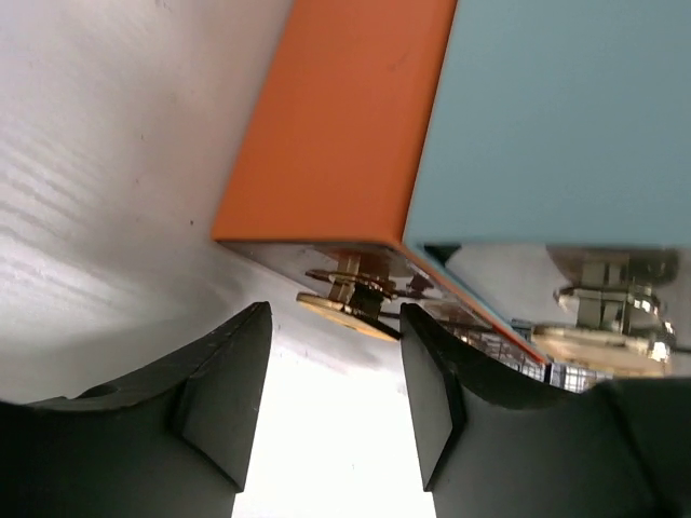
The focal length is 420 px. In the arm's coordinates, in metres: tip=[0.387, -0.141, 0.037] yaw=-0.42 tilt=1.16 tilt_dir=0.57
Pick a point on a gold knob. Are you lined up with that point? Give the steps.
Gold knob: at (346, 313)
Where the gripper would land, going straight down: (331, 311)
Gap right in the image ≈ -0.009 m (measured in the arm's xy plane; from this camera angle, the point appears right of the landing spot)
Gap up in the image ≈ 0.001 m
Image right, in the arm's axes = (cos(yaw), sin(yaw)) = (cos(-0.42), sin(-0.42)) = (0.913, -0.408)
Image up, in the arm's axes = (-sin(yaw), cos(yaw)) = (0.408, 0.913)
Move = gap right × image right + gap up × image up = -0.009 × (0.913, -0.408) + 0.001 × (0.408, 0.913) = (-0.008, 0.005) m
New position = tip + move = (0.387, -0.141) + (-0.008, 0.005) = (0.379, -0.136) m
Length of the move = √((-0.008)² + 0.005²) = 0.009 m
Lined up (within 0.02 m)? 0.009 < 0.02, so yes
